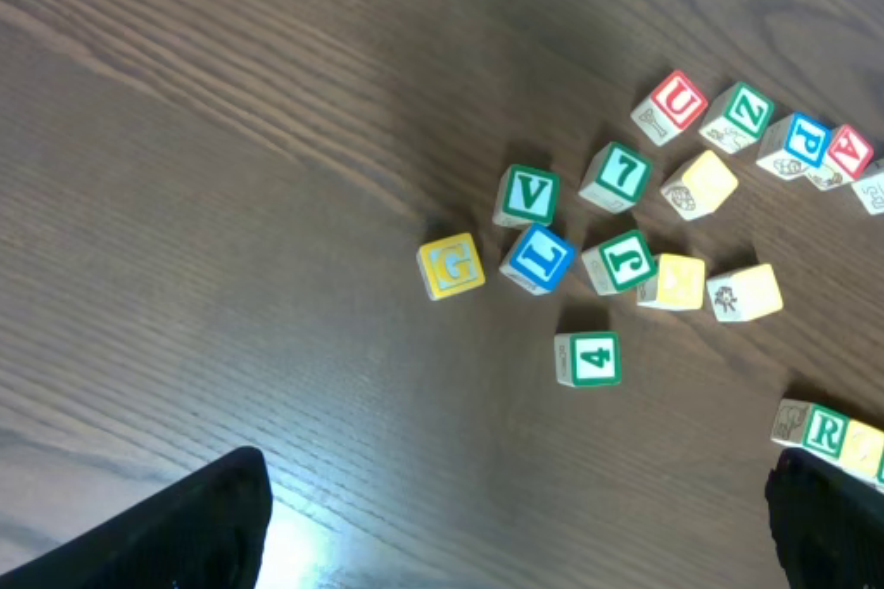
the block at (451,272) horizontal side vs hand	left
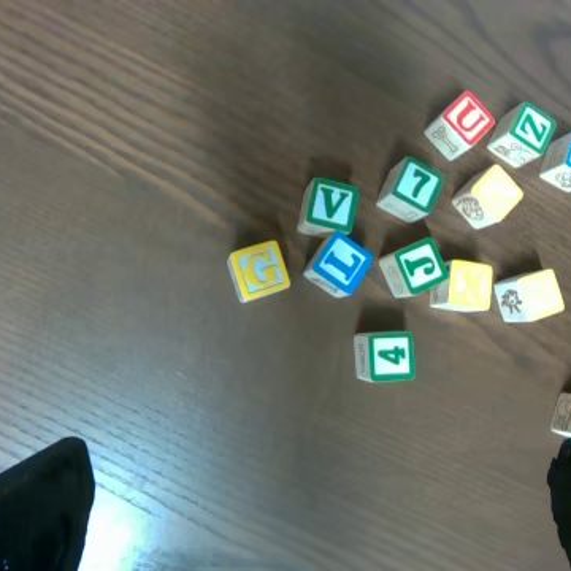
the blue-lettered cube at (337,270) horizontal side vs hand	right
